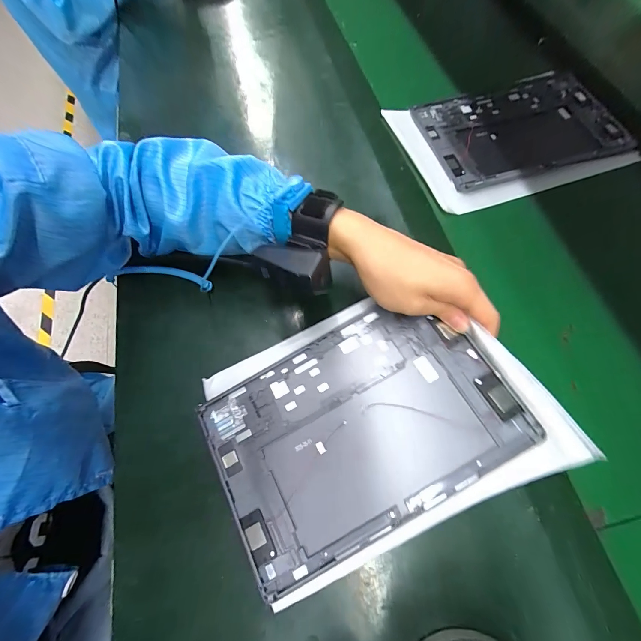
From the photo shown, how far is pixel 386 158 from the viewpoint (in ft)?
1.42

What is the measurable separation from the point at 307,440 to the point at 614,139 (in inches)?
22.25

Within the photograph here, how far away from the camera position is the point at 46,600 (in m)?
0.28

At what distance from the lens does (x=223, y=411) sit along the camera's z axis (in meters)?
0.30

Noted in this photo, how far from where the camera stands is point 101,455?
1.145 ft

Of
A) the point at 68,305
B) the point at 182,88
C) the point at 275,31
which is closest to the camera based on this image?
the point at 275,31

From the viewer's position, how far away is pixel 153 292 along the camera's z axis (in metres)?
0.37

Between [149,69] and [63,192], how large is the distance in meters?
0.67

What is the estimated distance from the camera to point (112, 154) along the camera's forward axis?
0.886 ft

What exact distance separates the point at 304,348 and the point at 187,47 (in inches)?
27.96

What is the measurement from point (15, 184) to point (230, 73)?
42.6cm

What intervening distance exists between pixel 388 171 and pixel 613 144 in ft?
1.01

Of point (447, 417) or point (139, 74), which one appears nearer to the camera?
point (447, 417)

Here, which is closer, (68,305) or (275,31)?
(275,31)

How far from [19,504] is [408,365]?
13.54 inches

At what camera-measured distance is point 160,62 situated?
26.33 inches

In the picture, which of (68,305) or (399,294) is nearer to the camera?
(399,294)

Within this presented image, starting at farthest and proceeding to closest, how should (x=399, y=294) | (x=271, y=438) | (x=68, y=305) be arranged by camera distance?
(x=68, y=305) → (x=271, y=438) → (x=399, y=294)

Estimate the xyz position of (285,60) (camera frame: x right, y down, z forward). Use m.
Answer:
(-0.065, -0.481, 0.578)

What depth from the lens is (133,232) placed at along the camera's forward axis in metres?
0.29

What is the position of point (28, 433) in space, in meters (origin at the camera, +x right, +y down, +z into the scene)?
(-0.231, 0.089, 0.247)

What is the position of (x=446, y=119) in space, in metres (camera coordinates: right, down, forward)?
(0.182, -0.290, 0.452)

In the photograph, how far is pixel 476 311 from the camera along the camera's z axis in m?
0.26
